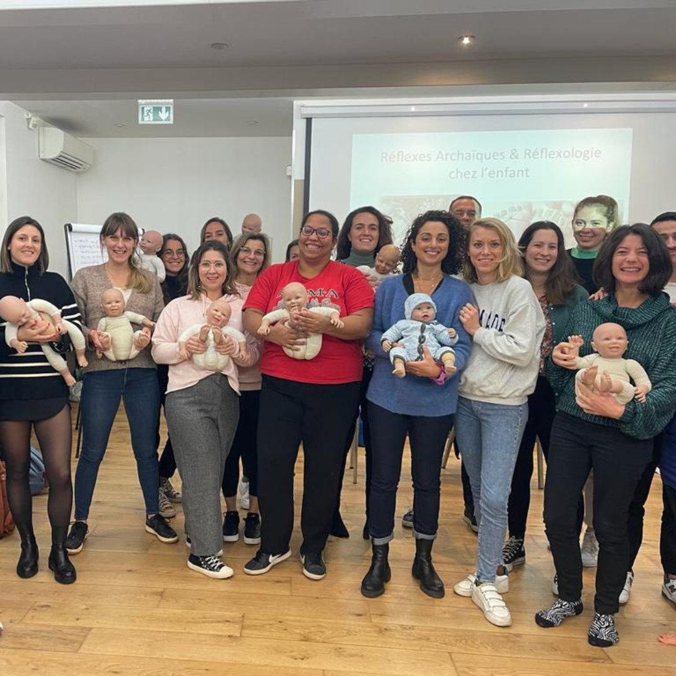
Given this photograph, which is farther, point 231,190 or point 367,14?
point 231,190

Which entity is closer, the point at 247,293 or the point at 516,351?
the point at 516,351

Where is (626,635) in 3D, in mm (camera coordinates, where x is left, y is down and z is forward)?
(-1167, 1199, 2111)

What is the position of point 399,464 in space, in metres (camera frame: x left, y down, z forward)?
(-0.27, 0.55, 2.29)

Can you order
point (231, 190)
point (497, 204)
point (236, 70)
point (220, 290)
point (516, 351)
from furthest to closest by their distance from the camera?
point (231, 190) > point (497, 204) > point (236, 70) > point (220, 290) > point (516, 351)

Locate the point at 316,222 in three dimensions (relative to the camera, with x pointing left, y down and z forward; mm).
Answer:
(95, -507, 2297)

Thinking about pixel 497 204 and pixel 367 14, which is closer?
pixel 367 14

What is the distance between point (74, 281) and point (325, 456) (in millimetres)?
1458

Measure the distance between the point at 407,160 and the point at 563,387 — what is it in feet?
10.7

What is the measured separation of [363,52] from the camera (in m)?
2.73

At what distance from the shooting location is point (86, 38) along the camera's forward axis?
2604 millimetres

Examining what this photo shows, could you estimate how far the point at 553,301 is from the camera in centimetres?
230

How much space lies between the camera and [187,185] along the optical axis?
6.75 m

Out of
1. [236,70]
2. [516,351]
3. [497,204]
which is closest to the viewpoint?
[516,351]

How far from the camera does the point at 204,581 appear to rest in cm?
237

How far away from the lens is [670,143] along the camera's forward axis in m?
4.43

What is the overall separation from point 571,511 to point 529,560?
80 centimetres

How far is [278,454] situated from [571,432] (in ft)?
4.02

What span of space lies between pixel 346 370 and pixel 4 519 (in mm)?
1978

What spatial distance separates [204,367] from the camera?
233cm

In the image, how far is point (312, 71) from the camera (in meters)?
2.93

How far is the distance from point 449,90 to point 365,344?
5.53 ft

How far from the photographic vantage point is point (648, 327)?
75.7 inches
